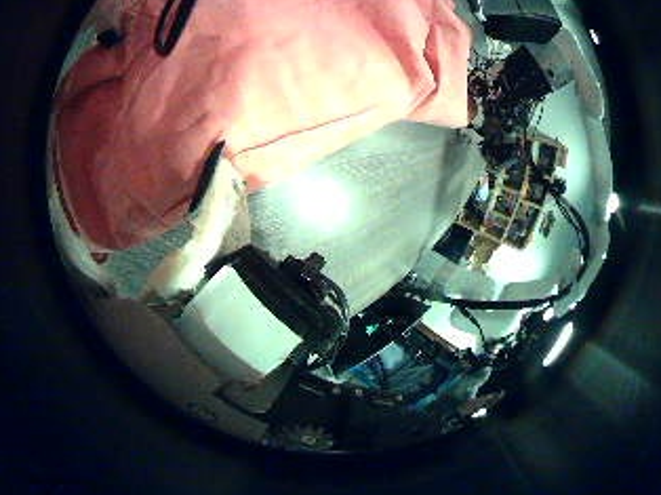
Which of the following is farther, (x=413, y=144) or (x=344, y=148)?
(x=413, y=144)

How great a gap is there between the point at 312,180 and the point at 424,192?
18.9cm

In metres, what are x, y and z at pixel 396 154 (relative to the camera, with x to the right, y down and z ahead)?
(0.071, -0.090, 0.138)

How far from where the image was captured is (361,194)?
0.145 metres

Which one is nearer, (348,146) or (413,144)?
(348,146)

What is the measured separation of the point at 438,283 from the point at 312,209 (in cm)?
48.1

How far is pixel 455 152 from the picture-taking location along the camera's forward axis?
21.8 cm

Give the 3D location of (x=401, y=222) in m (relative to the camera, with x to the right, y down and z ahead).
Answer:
(0.099, -0.029, 0.217)

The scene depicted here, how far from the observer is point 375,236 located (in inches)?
7.91

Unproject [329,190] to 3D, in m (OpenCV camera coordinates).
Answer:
(-0.001, -0.045, 0.124)

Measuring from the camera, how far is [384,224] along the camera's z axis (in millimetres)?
195

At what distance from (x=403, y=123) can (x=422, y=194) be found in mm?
123

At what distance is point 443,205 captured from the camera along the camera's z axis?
29.3 centimetres

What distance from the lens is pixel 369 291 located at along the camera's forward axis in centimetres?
29.7

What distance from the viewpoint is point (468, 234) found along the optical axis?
6.709 feet

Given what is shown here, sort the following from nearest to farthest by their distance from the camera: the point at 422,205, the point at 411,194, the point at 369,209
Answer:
the point at 369,209, the point at 411,194, the point at 422,205

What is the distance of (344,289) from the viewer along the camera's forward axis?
0.780 feet

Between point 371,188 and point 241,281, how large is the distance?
0.149m

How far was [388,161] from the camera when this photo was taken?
0.451 ft

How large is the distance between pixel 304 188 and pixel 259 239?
0.052 m

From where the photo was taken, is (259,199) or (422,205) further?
(422,205)

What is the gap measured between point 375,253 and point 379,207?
0.076 meters

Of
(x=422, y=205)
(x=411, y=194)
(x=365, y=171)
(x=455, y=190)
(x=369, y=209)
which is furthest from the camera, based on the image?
(x=455, y=190)
